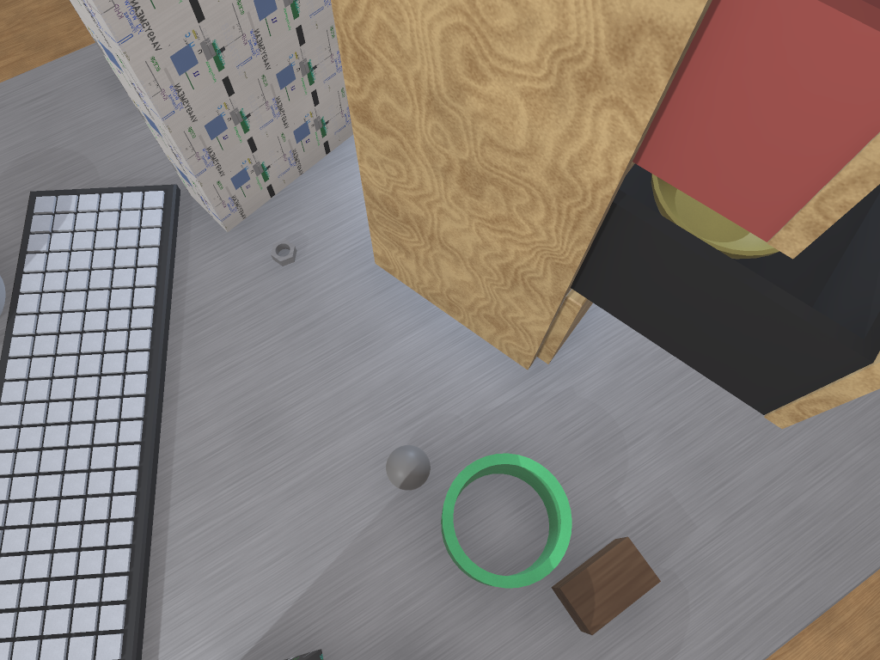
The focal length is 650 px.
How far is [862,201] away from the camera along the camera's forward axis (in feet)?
1.445

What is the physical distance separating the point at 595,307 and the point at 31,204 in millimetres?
508

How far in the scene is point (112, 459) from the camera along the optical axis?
19.62 inches

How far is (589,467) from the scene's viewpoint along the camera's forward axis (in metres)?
0.519

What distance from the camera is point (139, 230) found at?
57.1cm

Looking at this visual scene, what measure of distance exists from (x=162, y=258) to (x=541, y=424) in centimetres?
35.2

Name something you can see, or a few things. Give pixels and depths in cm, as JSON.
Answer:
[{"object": "ball", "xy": [408, 467], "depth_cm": 48.3}]

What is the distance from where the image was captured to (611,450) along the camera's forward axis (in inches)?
20.64

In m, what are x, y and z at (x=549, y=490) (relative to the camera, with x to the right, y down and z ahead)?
(0.079, 0.116, 0.471)

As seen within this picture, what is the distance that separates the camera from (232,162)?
20.72 inches

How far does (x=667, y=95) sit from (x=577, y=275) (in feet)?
0.523

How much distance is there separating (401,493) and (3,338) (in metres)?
0.361

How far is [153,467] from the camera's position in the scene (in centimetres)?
50.3

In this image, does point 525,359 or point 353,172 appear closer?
point 525,359

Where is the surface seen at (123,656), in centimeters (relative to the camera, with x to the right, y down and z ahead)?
(-22.0, 22.8, 45.3)

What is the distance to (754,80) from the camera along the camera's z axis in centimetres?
22.1

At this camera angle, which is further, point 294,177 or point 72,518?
point 294,177

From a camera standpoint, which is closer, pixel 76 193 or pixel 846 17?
pixel 846 17
